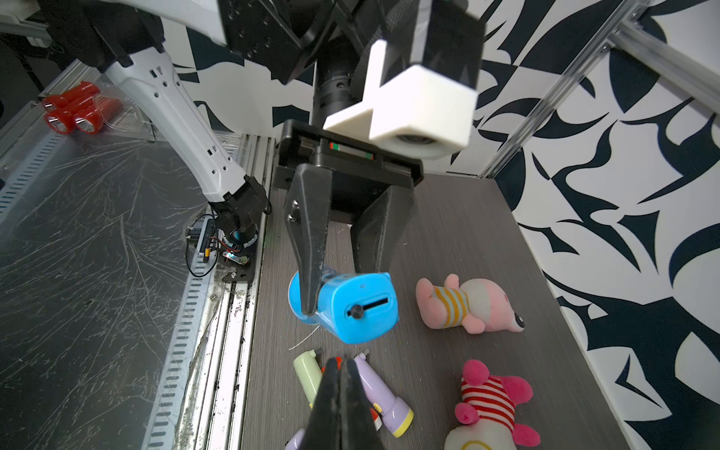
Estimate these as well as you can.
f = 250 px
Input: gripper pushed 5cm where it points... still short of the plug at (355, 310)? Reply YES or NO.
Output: NO
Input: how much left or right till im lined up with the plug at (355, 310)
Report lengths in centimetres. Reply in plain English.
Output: Approximately 0.3cm to the right.
